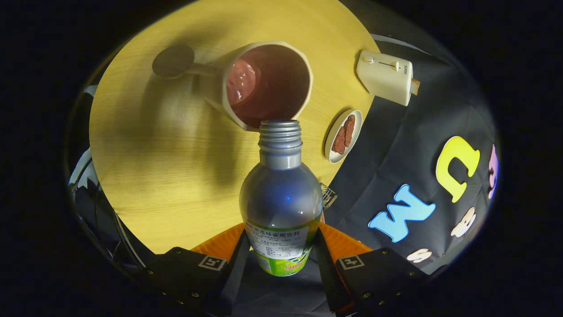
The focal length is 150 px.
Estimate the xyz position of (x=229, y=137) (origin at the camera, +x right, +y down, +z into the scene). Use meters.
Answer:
(-0.091, -0.043, 0.245)

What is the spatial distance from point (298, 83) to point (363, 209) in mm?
764

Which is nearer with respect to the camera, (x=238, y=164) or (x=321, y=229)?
(x=321, y=229)

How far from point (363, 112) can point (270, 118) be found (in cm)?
51.9

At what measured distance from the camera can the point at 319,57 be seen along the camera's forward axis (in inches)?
10.09

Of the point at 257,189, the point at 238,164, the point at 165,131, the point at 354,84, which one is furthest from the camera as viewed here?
the point at 354,84

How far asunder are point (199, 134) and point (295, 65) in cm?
17.9

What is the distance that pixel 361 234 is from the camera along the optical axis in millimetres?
637

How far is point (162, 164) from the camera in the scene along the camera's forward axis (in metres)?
0.186

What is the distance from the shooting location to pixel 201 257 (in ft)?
0.207

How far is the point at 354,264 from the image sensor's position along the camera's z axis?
0.189 ft

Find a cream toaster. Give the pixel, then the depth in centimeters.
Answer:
(386,76), 26.3 centimeters

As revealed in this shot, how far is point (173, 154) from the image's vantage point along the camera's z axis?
19.4cm

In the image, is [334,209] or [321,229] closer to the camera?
[321,229]

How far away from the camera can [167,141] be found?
0.178 metres

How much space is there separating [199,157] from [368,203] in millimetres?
763

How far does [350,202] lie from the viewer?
69.6 centimetres

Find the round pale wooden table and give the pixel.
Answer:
[162, 177]

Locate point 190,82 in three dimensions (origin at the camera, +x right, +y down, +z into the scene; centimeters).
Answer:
(-13.2, -12.9, 15.5)

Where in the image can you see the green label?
[285,264]
